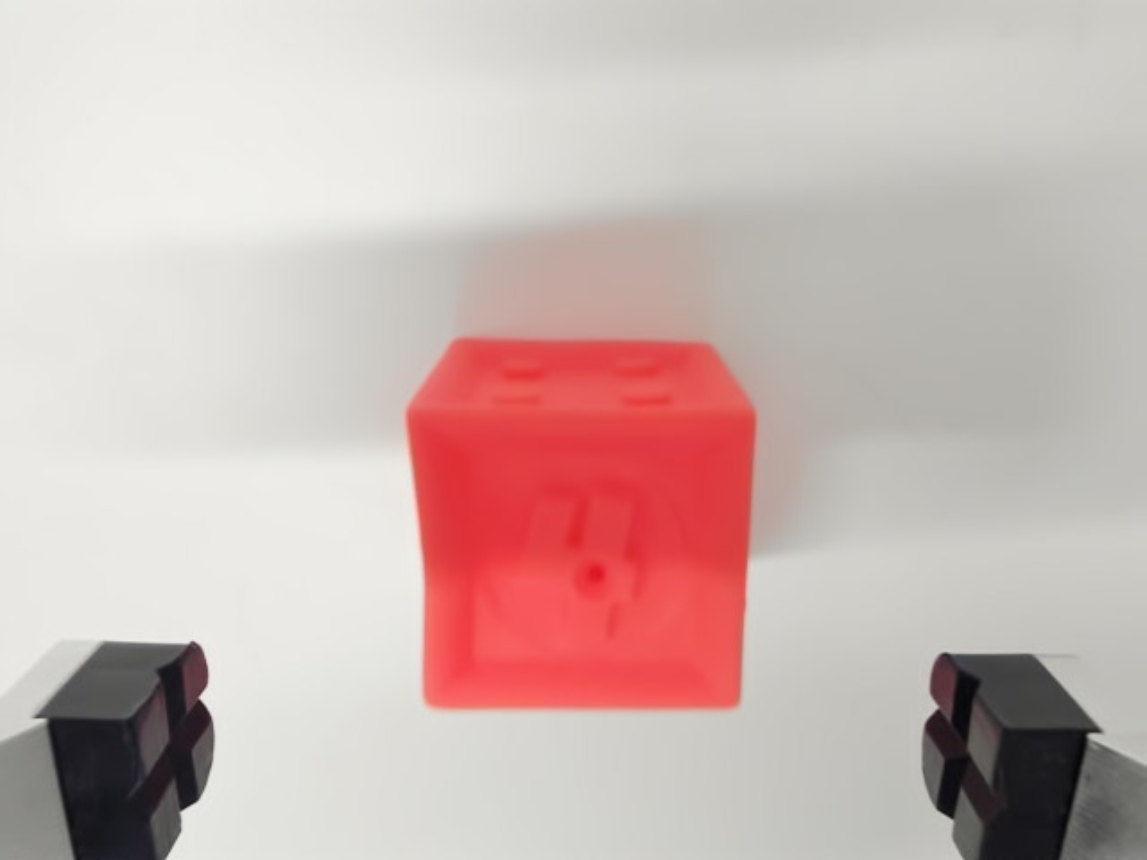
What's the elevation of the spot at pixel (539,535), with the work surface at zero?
5.2 cm
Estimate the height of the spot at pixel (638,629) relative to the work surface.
5.1 cm
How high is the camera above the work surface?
18.4 cm
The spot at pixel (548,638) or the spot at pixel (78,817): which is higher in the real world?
the spot at pixel (78,817)
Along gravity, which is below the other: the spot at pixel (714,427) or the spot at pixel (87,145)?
the spot at pixel (87,145)
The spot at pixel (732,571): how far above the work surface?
5.0 cm
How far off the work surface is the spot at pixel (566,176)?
0.0 cm
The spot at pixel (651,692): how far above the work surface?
5.3 cm
